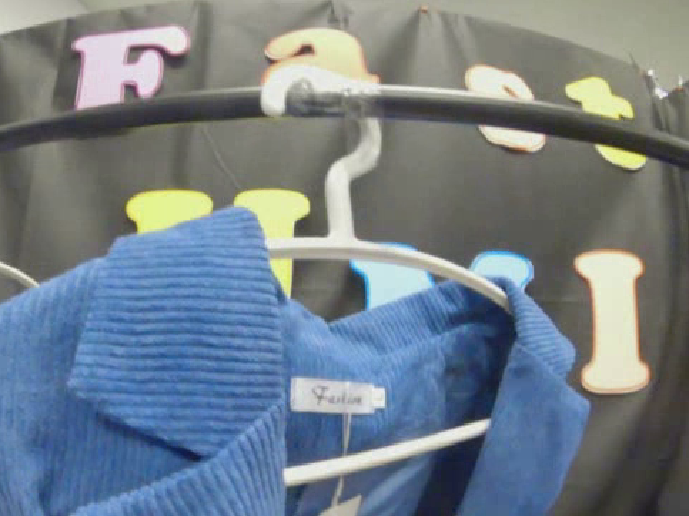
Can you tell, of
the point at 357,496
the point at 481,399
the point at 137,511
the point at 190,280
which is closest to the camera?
the point at 137,511

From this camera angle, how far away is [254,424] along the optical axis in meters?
0.118

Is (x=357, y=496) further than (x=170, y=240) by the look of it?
Yes

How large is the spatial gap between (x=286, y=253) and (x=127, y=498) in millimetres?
109

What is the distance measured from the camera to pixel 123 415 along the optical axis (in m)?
0.102

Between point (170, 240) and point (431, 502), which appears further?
point (431, 502)

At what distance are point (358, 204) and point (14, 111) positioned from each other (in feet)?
2.750

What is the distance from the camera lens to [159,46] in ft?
3.031

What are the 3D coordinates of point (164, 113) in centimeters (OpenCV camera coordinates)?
(-8.5, -8.8, 21.4)

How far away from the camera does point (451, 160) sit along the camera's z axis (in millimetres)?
918

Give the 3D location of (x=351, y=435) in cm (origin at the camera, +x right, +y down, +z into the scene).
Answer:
(0.8, 9.5, 20.7)

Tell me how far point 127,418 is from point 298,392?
96 mm

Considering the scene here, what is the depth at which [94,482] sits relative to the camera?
10.1 cm

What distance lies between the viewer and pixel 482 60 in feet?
3.334

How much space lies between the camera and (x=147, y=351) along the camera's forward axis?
0.110 meters

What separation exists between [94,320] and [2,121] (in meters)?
1.099

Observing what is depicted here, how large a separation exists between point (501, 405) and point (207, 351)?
0.171m

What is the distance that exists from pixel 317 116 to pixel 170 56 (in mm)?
927

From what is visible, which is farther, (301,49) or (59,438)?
(301,49)

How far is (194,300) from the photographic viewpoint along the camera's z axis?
0.399 ft

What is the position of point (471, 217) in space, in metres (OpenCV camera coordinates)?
(0.262, -0.097, 0.897)

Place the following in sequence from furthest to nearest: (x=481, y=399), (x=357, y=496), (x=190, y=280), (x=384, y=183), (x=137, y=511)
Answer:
(x=384, y=183) > (x=481, y=399) > (x=357, y=496) > (x=190, y=280) > (x=137, y=511)

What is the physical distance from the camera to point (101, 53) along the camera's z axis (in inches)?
35.69
